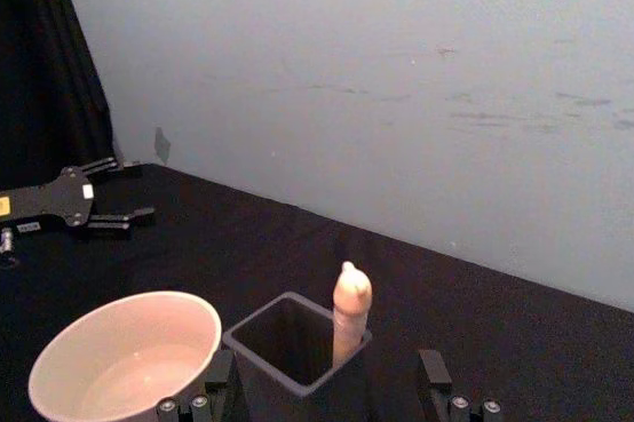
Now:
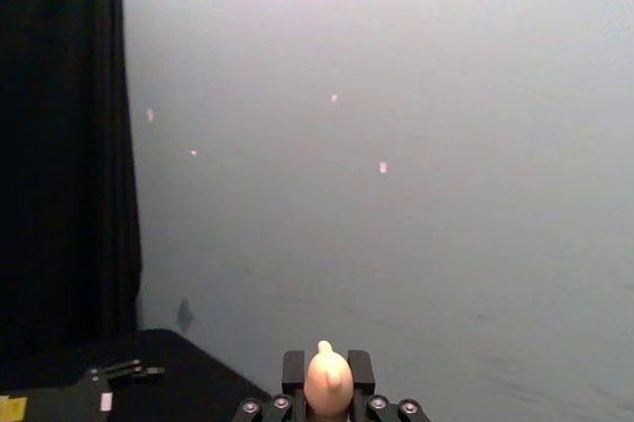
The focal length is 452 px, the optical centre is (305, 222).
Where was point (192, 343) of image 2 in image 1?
[175, 170]
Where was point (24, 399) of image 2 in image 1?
[7, 198]
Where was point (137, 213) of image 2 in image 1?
[87, 48]
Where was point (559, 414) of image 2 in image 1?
[523, 130]
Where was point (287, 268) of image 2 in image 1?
[250, 60]
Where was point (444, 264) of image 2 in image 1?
[405, 5]
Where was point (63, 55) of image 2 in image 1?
out of view
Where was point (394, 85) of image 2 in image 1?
out of view
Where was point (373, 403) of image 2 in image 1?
on the gripper
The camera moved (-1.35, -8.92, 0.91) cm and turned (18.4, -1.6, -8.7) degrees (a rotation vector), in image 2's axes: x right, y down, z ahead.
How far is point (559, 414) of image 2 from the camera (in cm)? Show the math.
In image 1: (523, 130)
Lens distortion: small
Without the rotation = (523, 130) rotated by (-18.4, 1.6, 8.7) degrees = (539, 311)
Disparity in y = 311 − 414 = -103 px
Pixels from centre = 311 − 222 = 89 px
Depth = (focal length × move down − pixels from centre × move ahead) / disparity = (452 × (-8.92) − 89 × 0.91) / (-103) = (-4031.84 − 80.99) / (-103) = -4112.83 / (-103) = 39.9 cm
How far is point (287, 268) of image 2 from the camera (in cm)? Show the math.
In image 1: (250, 60)
Lens distortion: small
Without the rotation = (250, 60) rotated by (-18.4, 1.6, 8.7) degrees = (279, 206)
Disparity in y = 206 − 268 = -62 px
Pixels from centre = 206 − 222 = -16 px
Depth = (focal length × move down − pixels from centre × move ahead) / disparity = (452 × (-8.92) − (-16) × 0.91) / (-62) = (-4031.84 − (-14.56)) / (-62) = -4017.28 / (-62) = 64.8 cm
